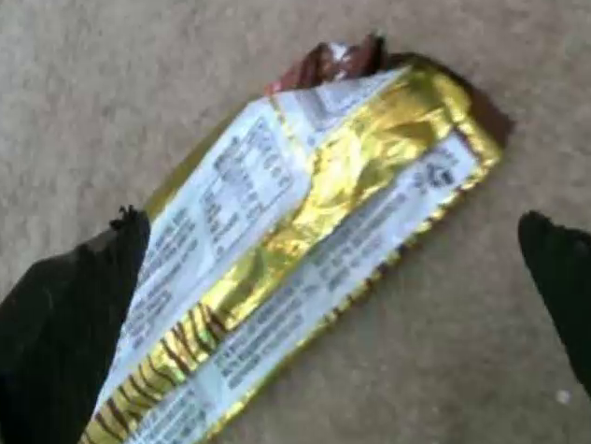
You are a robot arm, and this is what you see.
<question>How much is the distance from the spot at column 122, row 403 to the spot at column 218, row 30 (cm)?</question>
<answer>about 11.8 centimetres</answer>
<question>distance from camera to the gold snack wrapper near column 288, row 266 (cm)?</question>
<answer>about 14.8 centimetres</answer>
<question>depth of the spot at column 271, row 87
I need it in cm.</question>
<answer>about 17.6 centimetres</answer>
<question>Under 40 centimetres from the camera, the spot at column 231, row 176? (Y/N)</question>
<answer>Y</answer>
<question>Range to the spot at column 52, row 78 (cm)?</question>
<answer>about 22.9 centimetres</answer>
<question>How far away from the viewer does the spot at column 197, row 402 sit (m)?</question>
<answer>about 0.163 metres</answer>
